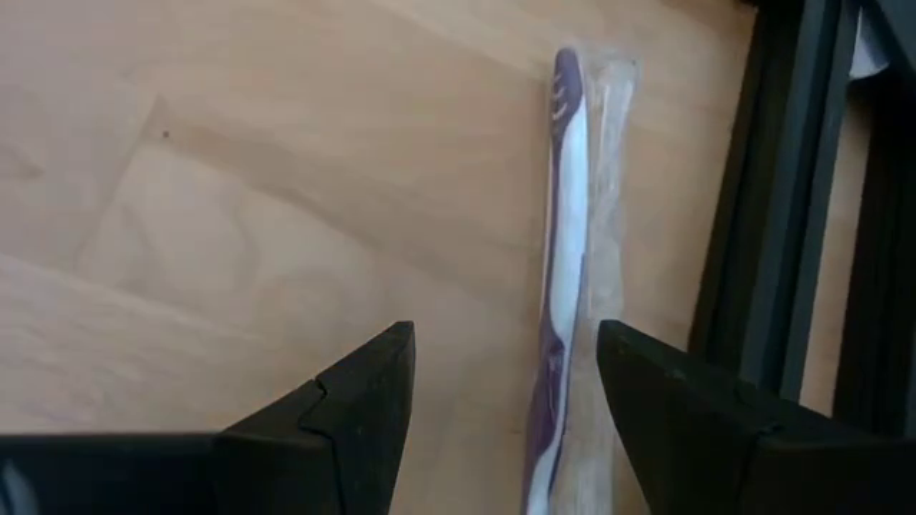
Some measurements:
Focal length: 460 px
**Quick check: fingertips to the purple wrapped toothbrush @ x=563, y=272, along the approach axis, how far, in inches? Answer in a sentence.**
Projected onto the approach axis, the distance from the fingertips to the purple wrapped toothbrush @ x=563, y=272 comes to 0.6 inches.

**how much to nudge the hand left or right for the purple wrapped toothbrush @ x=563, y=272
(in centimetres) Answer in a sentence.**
In the left-right direction, the purple wrapped toothbrush @ x=563, y=272 is displaced from the claw by 1.6 centimetres to the right.

